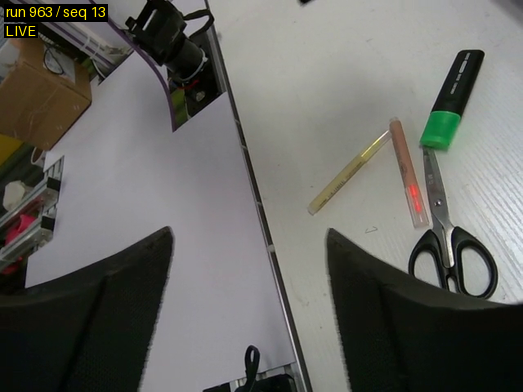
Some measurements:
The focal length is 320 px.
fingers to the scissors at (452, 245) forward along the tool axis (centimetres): 6.0
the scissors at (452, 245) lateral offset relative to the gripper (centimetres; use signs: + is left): -16.8
